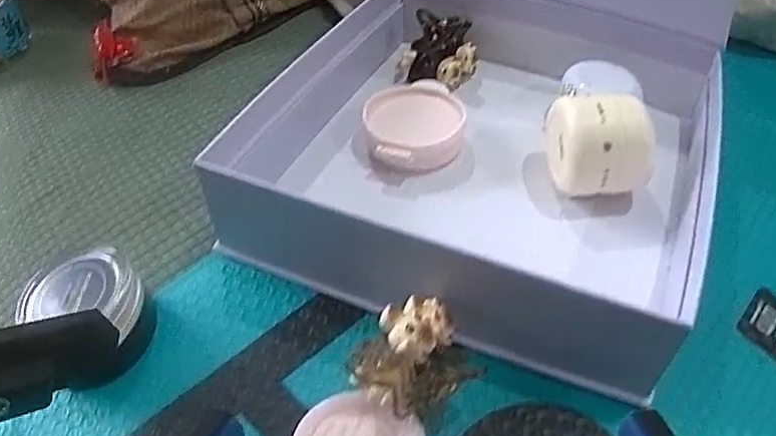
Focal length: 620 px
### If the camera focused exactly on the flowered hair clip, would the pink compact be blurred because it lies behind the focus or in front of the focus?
behind the focus

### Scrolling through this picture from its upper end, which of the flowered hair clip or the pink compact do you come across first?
the pink compact

